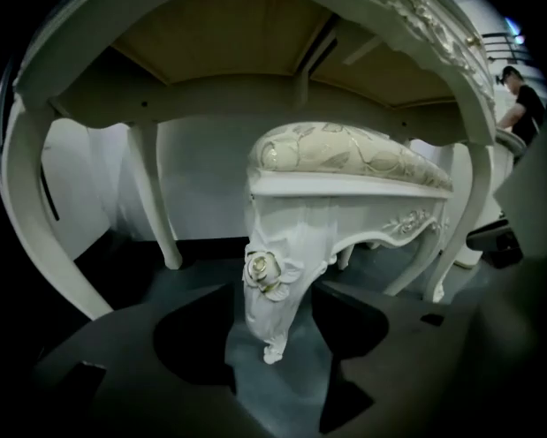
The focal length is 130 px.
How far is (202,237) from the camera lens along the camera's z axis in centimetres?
51.7

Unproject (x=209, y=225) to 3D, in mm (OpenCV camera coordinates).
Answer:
(-252, 26, 499)

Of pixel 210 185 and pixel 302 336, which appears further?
pixel 210 185

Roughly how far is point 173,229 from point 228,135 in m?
0.425

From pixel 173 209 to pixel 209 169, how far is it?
220 millimetres

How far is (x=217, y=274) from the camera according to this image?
0.469m

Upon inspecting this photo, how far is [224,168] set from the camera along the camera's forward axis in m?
0.410

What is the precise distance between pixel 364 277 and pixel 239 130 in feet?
2.275

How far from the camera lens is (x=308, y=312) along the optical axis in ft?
1.114

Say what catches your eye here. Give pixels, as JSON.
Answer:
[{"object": "table", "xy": [76, 89]}]

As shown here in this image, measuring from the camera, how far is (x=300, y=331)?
11.40 inches

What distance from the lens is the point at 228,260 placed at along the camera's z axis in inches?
21.00

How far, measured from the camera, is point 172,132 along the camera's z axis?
12.44 inches

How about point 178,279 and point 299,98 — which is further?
point 178,279

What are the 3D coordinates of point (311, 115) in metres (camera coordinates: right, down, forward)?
(0.114, -0.311, 0.333)

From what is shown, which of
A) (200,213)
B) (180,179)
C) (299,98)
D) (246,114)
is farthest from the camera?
(200,213)

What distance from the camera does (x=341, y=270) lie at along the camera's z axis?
19.18 inches

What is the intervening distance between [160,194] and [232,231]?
30.0 cm
